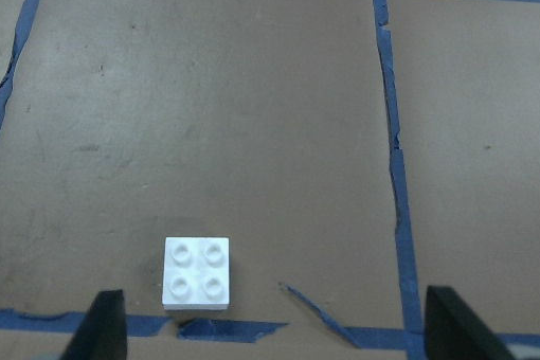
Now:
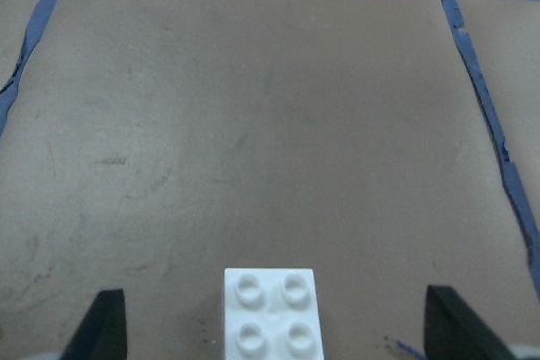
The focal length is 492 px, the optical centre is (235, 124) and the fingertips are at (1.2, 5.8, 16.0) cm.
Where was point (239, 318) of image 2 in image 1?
[173, 272]
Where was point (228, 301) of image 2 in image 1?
[166, 261]
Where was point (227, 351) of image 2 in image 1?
[163, 294]
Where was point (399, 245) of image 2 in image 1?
[301, 215]
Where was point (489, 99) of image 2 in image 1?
[394, 93]
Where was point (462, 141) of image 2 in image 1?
[364, 131]
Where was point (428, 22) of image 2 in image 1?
[357, 20]
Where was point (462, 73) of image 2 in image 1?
[376, 69]
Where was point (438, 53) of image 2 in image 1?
[360, 50]
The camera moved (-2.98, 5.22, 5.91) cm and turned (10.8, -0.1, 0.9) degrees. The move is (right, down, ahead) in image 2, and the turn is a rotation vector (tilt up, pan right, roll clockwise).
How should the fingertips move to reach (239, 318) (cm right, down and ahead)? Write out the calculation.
Match in image 1: (173, 272)
Lens distortion: small
With the camera's turn undone = (173, 272) rotated by (-10.8, 0.1, -0.9) degrees = (172, 382)
Shift in x = 172 - 239 = -67 px
Pixels from centre = 172 - 235 = -63 px
Depth = (focal length · move right - pixels from centre · move ahead) / shift = (492 · (-2.98) - (-63) · 5.91) / (-67) = (-1466.16 - (-372.33)) / (-67) = -1093.83 / (-67) = 16.3 cm
Right of the camera = (x - centre x) · depth / focal length = (239 - 235) · 16.3 / 492 = 0.1 cm
Down from the camera = (y - centre y) · depth / focal length = (318 - 124) · 16.3 / 492 = 6.4 cm
Offset = (right, down, depth) - fingertips = (0.1, 6.4, 16.3) - (1.2, 5.8, 16.0) = (-1.1, 0.6, 0.3) cm
If I closed now, would that point be between the fingertips? yes
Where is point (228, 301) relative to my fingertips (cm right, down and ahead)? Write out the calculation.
Match in image 1: (166, 261)
Lens distortion: small
With the camera's turn undone = (166, 261) rotated by (-10.8, 0.1, -0.9) degrees = (165, 369)
Shift in y = 369 - 301 = 68 px
Pixels from centre = 369 - 124 = 245 px
Depth = (focal length · move down - pixels from centre · move ahead) / shift = (492 · 5.22 - 245 · 5.91) / 68 = (2568.24 - 1447.95) / 68 = 1120.29 / 68 = 16.5 cm
Right of the camera = (x - centre x) · depth / focal length = (228 - 235) · 16.5 / 492 = -0.2 cm
Down from the camera = (y - centre y) · depth / focal length = (301 - 124) · 16.5 / 492 = 5.9 cm
Offset = (right, down, depth) - fingertips = (-0.2, 5.9, 16.5) - (1.2, 5.8, 16.0) = (-1.4, 0.1, 0.5) cm
If I closed now, would that point be between the fingertips? yes
